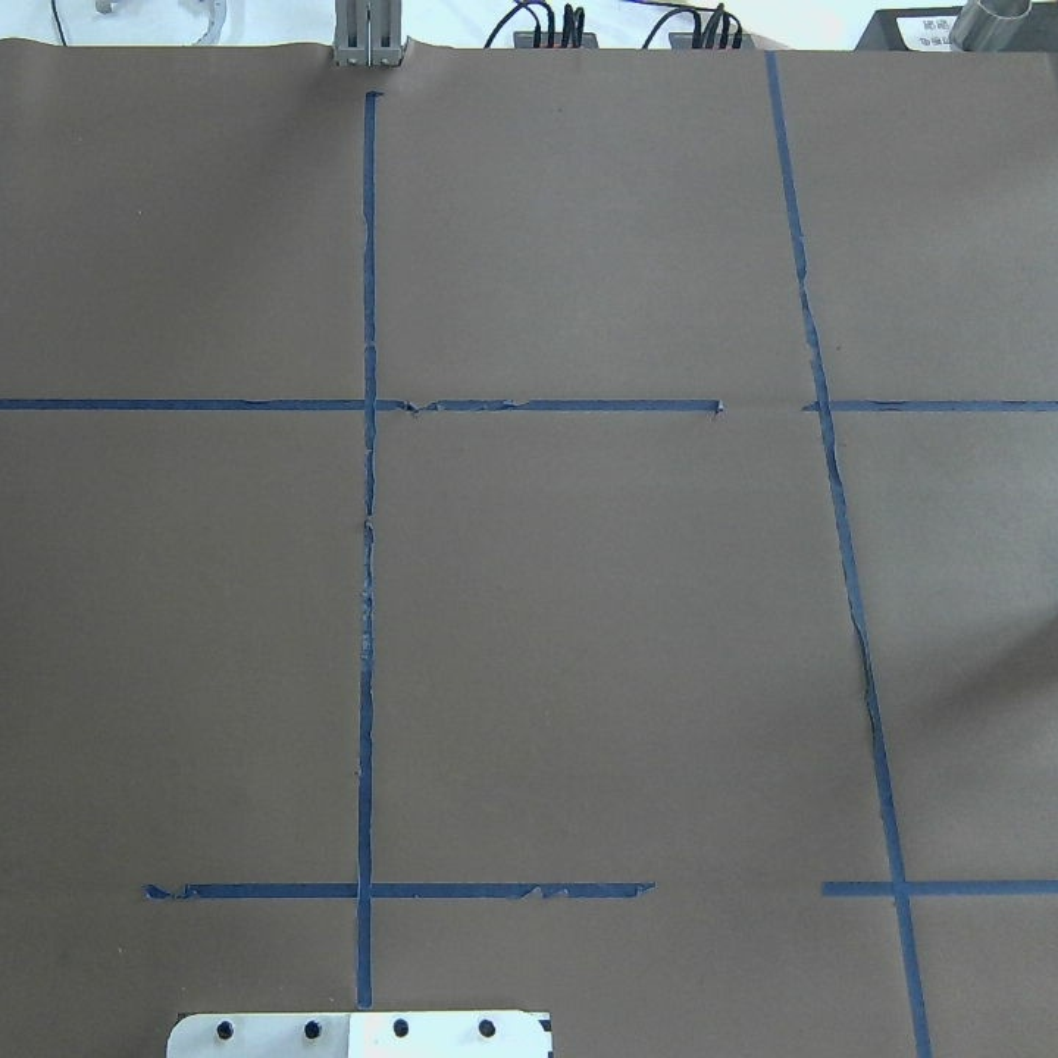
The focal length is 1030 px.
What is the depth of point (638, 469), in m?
0.88
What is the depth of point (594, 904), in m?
0.76
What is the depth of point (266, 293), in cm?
93.7
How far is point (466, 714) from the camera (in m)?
0.80
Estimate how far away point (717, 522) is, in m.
0.86
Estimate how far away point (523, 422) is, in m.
0.89
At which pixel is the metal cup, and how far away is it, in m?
(983, 25), 1.074 m
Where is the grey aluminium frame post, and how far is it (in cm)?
(366, 33), 99.4 cm
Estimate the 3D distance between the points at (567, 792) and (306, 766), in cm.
20.1
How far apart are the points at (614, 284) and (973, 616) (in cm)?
41.2
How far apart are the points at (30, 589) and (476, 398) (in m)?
0.41
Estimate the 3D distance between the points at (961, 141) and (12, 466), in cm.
94.2
